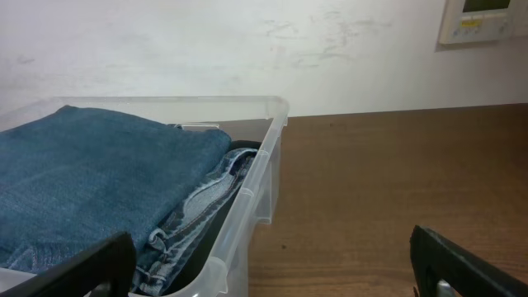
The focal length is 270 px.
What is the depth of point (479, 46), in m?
0.527
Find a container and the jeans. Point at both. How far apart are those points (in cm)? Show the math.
Container: at (169, 110), depth ~ 39.9 cm
Jeans: at (175, 238), depth ~ 20.3 cm
Offset in the image plane ~ 14.4 cm
Depth offset = 39.9 - 20.3 = 19.6 cm
Distance = sqrt(offset in the image plane**2 + depth offset**2) = sqrt(14.4**2 + 19.6**2) = 24.3 cm
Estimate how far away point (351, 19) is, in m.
0.517
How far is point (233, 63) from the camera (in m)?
0.571
